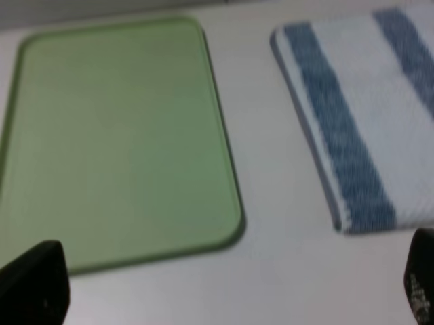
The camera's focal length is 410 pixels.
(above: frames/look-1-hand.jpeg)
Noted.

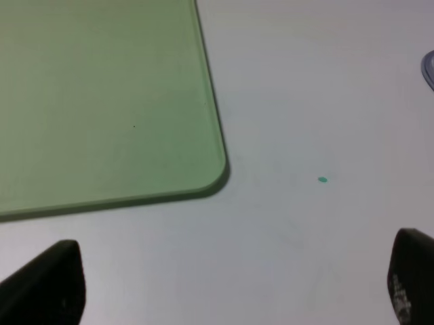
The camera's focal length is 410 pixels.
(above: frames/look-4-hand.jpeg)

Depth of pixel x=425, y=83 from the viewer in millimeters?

474 mm

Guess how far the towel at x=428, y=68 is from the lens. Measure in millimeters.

484 mm

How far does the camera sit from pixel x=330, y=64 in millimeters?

481 mm

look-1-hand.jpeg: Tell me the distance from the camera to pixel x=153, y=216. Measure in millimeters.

428 mm

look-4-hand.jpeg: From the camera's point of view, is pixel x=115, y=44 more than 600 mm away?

No

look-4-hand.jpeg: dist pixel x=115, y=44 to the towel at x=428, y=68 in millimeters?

362 mm

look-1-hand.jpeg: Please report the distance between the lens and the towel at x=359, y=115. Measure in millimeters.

499 mm

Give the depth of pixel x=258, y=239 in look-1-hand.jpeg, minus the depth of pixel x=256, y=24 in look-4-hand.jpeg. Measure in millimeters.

-97 mm

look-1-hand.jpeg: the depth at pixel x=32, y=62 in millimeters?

579 mm

